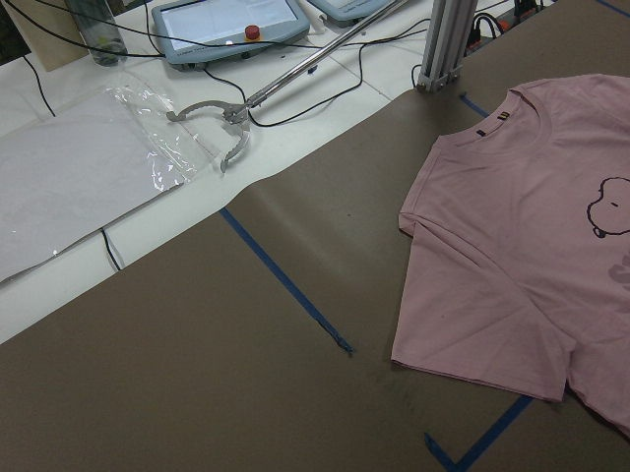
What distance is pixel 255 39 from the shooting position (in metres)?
0.89

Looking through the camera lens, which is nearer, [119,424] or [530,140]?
[119,424]

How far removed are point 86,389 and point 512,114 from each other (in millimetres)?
667

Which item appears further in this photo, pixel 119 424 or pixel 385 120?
pixel 385 120

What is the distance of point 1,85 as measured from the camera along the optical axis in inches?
34.89

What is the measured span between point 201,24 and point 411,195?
23.58 inches

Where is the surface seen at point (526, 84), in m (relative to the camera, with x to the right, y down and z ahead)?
(0.331, -0.243, 0.719)

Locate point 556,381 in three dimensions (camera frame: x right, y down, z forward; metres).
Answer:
(0.247, 0.146, 0.468)

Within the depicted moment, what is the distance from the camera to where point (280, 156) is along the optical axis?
768mm

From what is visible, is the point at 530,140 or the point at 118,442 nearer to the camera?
the point at 118,442

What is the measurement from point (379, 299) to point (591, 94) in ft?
1.60

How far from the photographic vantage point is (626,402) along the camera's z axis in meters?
0.45

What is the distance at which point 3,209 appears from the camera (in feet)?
2.32

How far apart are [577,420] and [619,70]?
22.98 inches

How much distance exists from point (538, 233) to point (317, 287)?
11.20 inches

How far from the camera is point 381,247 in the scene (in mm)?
565

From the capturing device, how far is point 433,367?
0.48 metres

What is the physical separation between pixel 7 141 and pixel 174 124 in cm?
28.8

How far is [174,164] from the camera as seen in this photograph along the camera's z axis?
0.76 metres

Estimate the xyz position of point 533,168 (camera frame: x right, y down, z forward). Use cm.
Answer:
(29.7, -9.6, 62.5)

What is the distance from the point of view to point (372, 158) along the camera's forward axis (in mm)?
643
